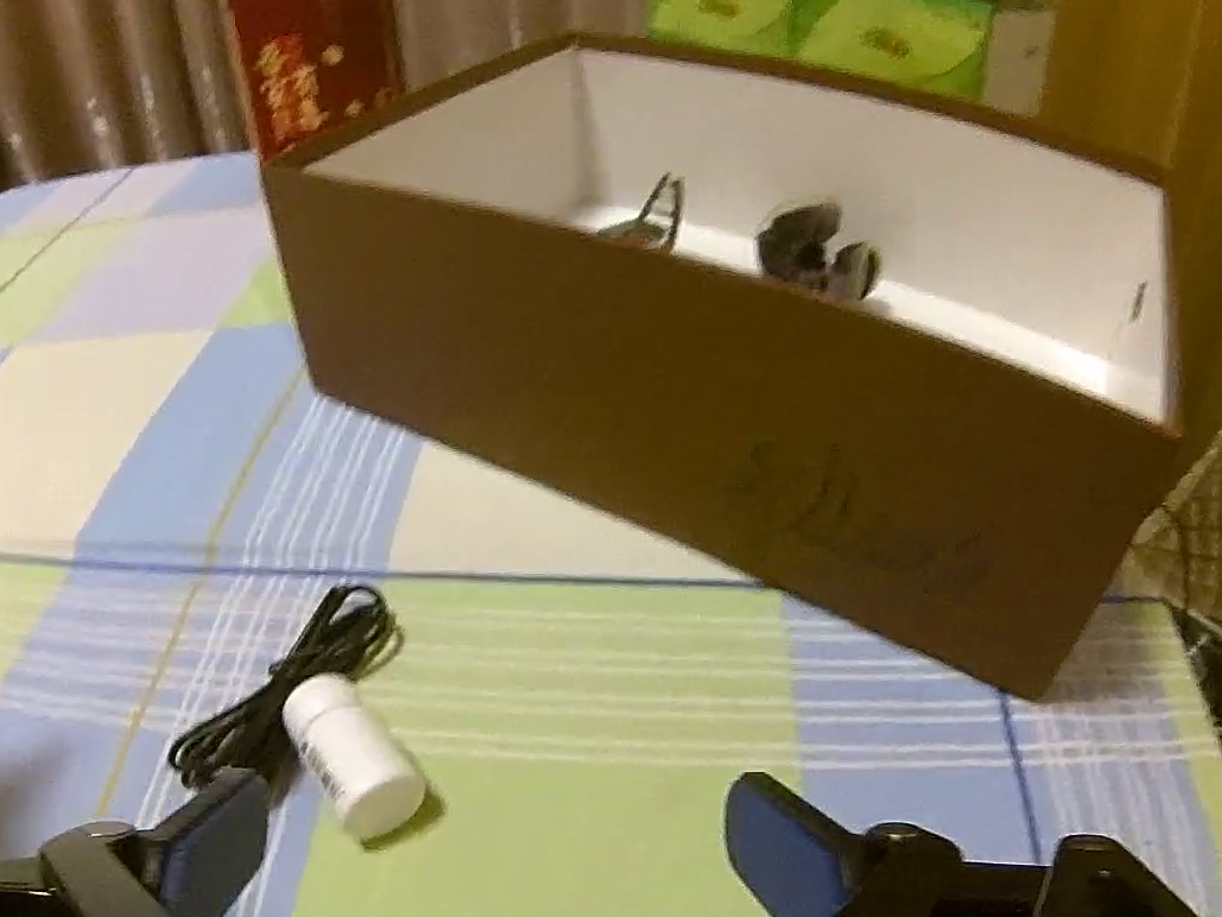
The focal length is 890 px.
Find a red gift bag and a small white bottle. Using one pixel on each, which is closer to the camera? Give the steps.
Red gift bag: pixel (314, 54), depth ≈ 49.0 cm
Small white bottle: pixel (353, 742), depth ≈ 25.0 cm
Compare the depths: 25.0 < 49.0
Closer to the camera: small white bottle
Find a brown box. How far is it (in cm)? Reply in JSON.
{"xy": [722, 415], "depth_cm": 26.8}
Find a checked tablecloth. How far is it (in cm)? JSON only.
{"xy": [616, 737], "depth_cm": 27.4}
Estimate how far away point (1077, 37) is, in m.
0.482
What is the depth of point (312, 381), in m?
0.403
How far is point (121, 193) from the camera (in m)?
0.639
